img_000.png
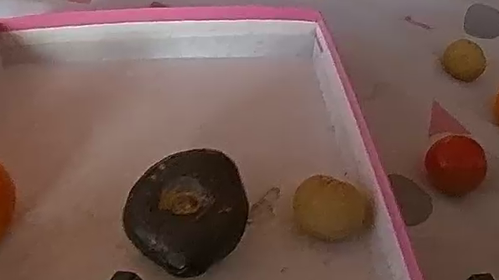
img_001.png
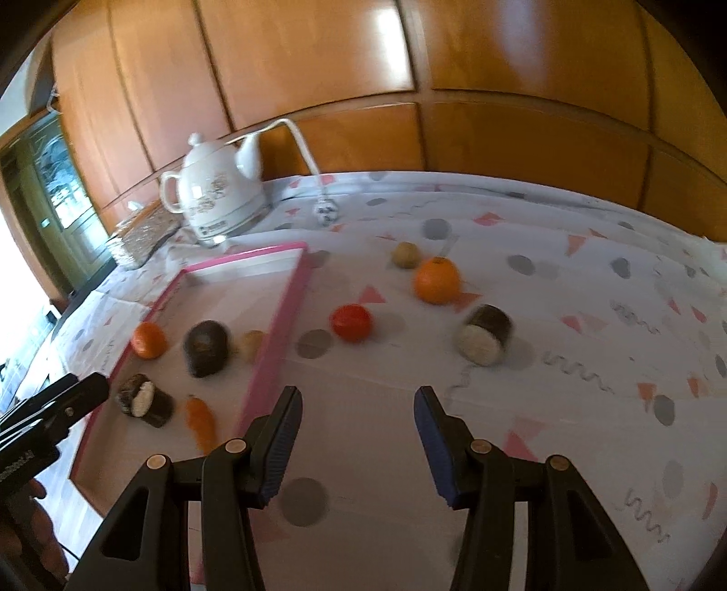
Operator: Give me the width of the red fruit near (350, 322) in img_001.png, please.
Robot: About 1.3 in
